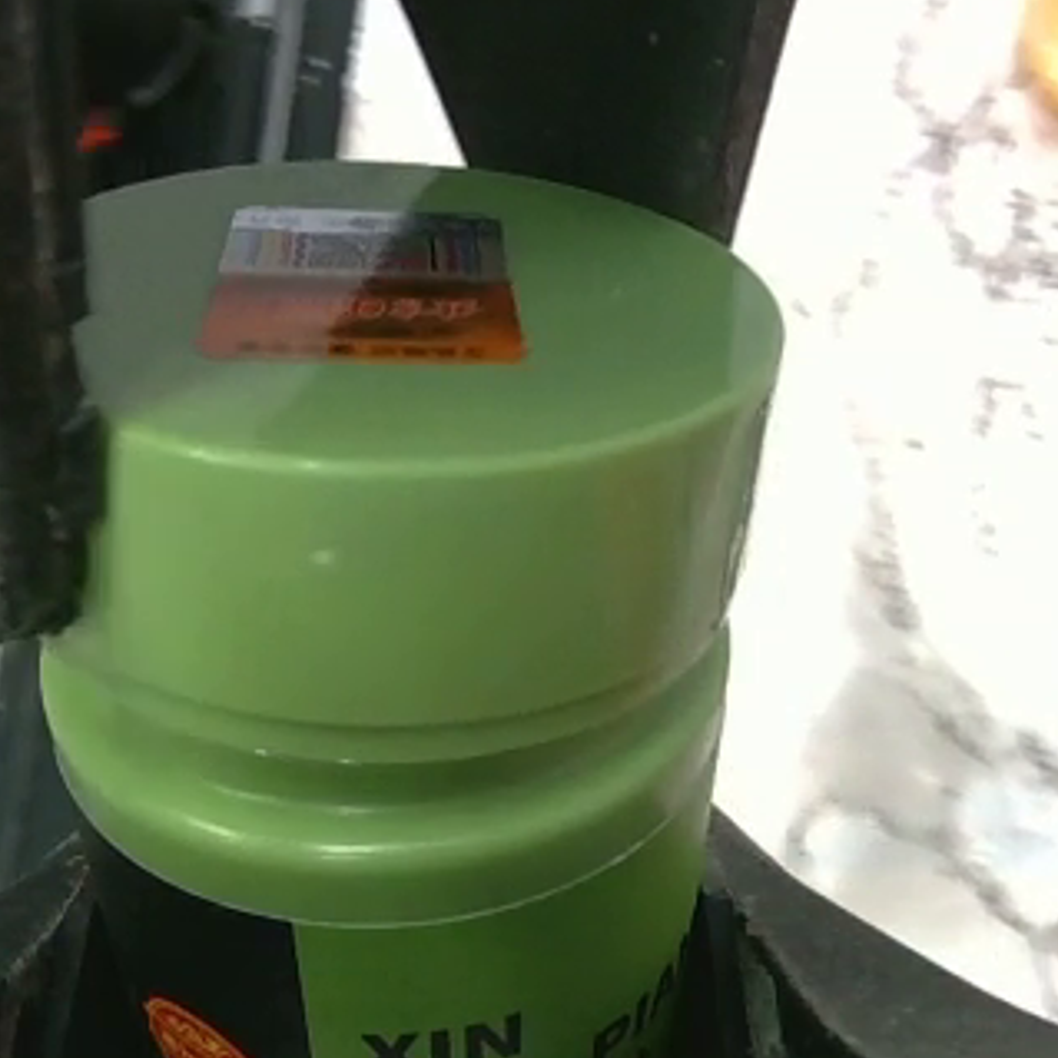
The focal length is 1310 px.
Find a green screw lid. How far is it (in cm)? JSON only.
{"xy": [436, 416], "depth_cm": 6.4}
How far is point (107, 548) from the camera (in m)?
0.065
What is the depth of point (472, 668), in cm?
6.7
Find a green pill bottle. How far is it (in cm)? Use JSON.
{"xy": [383, 681], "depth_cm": 6.6}
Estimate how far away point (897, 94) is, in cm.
35.8
